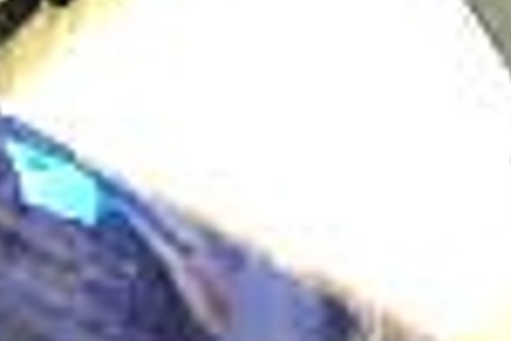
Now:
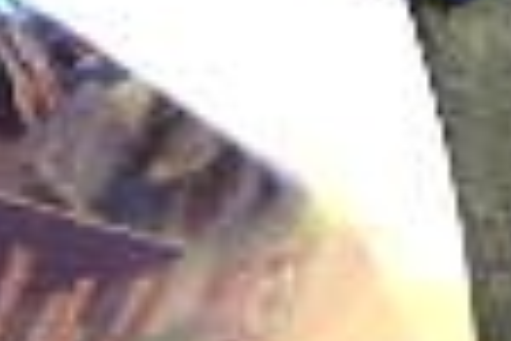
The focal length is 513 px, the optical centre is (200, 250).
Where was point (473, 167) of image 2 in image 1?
out of view
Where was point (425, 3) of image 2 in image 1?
out of view
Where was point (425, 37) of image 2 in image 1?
out of view
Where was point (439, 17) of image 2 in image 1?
out of view
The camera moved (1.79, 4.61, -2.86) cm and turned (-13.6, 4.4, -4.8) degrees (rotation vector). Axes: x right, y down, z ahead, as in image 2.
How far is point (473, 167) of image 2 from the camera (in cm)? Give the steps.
In image 1: out of view, so can't triangulate
Estimated depth ~ 10.5 cm
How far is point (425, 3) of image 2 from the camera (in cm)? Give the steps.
In image 1: out of view, so can't triangulate
Estimated depth ~ 11.5 cm
